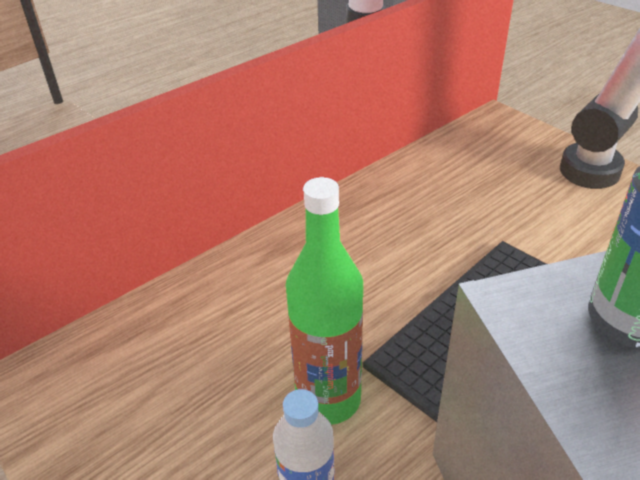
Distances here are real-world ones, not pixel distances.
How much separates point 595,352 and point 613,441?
2.87 inches

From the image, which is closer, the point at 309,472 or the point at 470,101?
the point at 309,472

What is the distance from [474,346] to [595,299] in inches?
3.90

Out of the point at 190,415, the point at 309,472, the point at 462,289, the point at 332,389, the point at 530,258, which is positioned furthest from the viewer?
the point at 530,258

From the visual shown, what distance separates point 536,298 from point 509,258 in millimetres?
396

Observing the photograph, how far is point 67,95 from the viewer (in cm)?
289.1

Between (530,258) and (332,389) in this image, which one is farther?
(530,258)

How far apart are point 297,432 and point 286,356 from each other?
24.1 cm

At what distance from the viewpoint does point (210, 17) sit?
3.512 meters

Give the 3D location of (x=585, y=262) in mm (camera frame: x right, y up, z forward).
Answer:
(221, -19, 539)

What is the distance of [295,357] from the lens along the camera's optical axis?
0.674 metres

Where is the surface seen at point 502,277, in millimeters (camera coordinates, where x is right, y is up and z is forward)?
(149, -31, 529)

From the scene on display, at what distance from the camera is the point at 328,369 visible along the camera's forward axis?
0.658 metres

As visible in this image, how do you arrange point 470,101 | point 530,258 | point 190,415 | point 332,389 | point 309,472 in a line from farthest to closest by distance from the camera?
1. point 470,101
2. point 530,258
3. point 190,415
4. point 332,389
5. point 309,472

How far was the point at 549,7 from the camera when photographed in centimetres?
347.6

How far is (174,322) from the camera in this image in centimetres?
84.6

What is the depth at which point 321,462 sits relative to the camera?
1.897 ft

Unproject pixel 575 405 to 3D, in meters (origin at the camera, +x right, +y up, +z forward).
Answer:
(0.172, -0.111, 0.435)

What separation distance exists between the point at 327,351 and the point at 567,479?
0.274 meters

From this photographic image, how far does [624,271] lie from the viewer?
1.427 ft

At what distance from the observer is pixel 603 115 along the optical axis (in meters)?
0.957

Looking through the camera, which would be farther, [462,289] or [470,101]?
[470,101]

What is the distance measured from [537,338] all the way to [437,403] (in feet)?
0.875
